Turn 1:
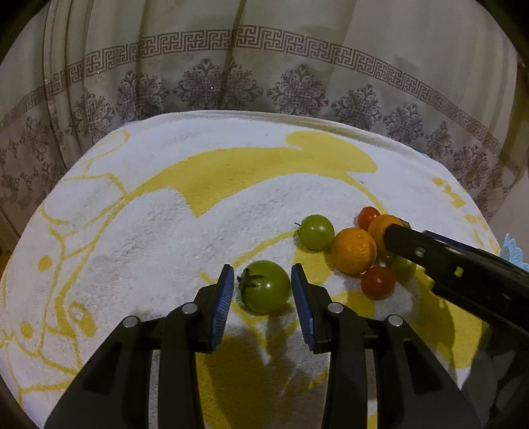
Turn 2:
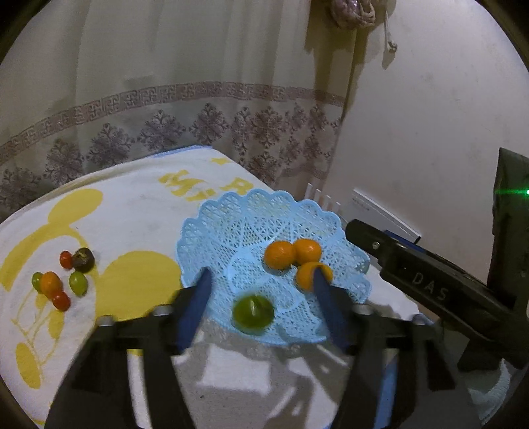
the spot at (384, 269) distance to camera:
3 inches
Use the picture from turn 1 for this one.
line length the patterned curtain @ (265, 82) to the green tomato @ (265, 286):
16 inches
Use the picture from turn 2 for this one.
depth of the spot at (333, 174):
40 inches
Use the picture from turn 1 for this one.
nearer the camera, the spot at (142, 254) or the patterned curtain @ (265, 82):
the spot at (142, 254)
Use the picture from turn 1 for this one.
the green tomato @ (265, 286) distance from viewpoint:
4 inches
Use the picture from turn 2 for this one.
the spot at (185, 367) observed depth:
6 inches
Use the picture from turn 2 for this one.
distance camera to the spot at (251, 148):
26 inches
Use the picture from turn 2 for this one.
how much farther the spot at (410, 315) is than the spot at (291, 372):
2 inches
